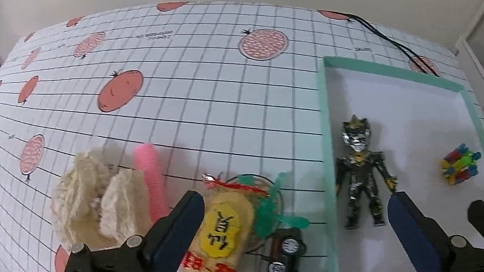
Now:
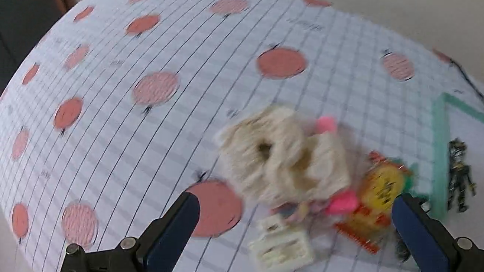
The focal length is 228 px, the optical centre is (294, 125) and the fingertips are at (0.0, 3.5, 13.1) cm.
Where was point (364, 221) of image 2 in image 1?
out of view
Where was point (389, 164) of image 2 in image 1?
[230, 189]
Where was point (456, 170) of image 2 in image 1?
[356, 166]
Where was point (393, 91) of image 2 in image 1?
[251, 78]
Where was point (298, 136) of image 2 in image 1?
[78, 189]
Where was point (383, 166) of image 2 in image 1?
[219, 193]
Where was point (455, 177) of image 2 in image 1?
[355, 178]
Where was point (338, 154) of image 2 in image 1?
[123, 199]
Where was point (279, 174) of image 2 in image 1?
[67, 235]
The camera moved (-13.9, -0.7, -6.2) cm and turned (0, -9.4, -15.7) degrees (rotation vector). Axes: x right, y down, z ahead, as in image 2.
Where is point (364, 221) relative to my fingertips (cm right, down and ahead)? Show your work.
Same point in image 1: out of view, so can't triangulate
Depth by eye ≈ 19.7 cm
Right of the camera ≈ 6.7 cm
Down from the camera ≈ 9.3 cm
From the fingertips = (right, down, depth) - fingertips = (6.7, 9.3, 19.7) - (0.0, 3.5, 13.1) = (6.7, 5.8, 6.6) cm
Between the fingers? no
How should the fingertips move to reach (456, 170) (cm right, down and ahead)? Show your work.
Same point in image 1: (356, 166)
Lens distortion: too large to triangulate
Depth by eye ≈ 24.6 cm
Right of the camera ≈ 21.9 cm
Down from the camera ≈ 6.1 cm
From the fingertips = (right, down, depth) - fingertips = (21.9, 6.1, 24.6) - (0.0, 3.5, 13.1) = (21.9, 2.6, 11.5) cm
Between the fingers? no
